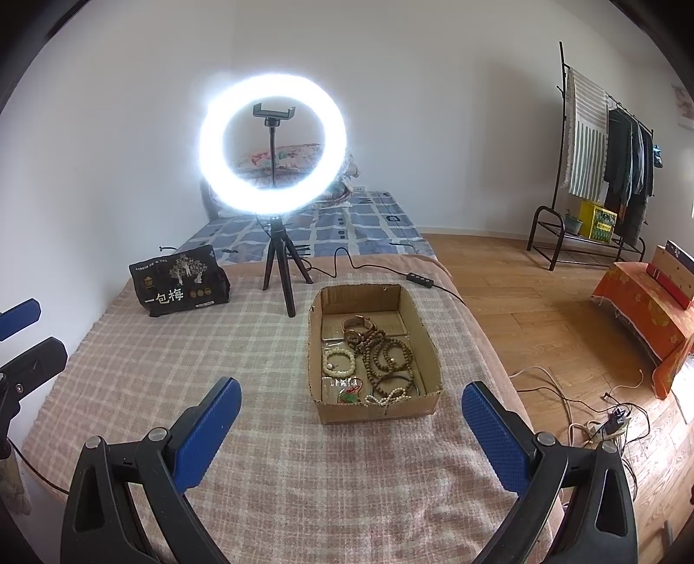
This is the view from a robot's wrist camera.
what is distance of the spot at pixel [268, 455] to the camera
=> Approx. 29.5 cm
How far is the spot at pixel [256, 461] from where the picture was taken?
=> Approx. 28.6 cm
Compute the norm of the vector from the spot at pixel [294, 89] to the spot at pixel [268, 455].
=> Approx. 55.0 cm
Which of the spot at pixel [185, 266] and the spot at pixel [210, 376] is at the front, depth-wise?
=> The spot at pixel [210, 376]
At what distance from the camera does the spot at pixel [294, 89] appear?
=> Approx. 32.8 cm
The spot at pixel [388, 312] is how far from the camera?
=> Approx. 53.3 cm
Roughly how far is the spot at pixel [256, 461] from the spot at pixel [210, 376] in the actual scene?
=> Approx. 18.1 cm
what is distance between the spot at pixel [185, 266] and the spot at pixel [508, 235]
=> Approx. 217.1 cm
